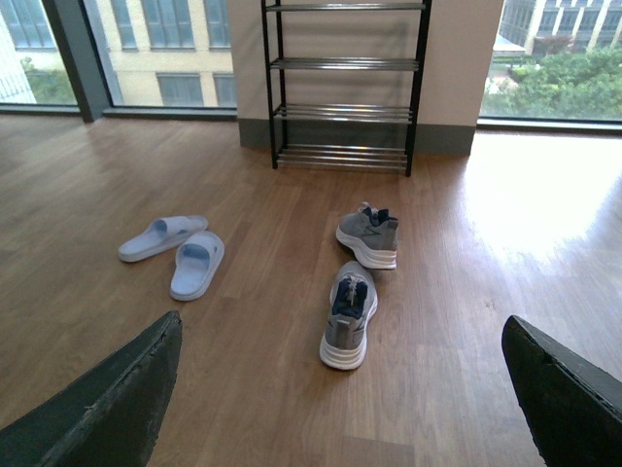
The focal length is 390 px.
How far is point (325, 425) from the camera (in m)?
0.621
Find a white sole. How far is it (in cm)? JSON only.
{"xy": [370, 258], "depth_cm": 92.3}
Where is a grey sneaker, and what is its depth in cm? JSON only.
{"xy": [367, 231], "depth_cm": 95.5}
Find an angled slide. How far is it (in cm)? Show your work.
Location: (167, 233)
Endpoints: (119, 250), (204, 218)
Apparent size = √((204 - 119)² + (250 - 218)²) = 91 px
Actual size ≈ 24.5 cm
Depth = focal length · actual size / apparent size = 390 · 24.5 / 91 = 105.0 cm
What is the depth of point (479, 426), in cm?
61.2
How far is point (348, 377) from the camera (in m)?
0.699
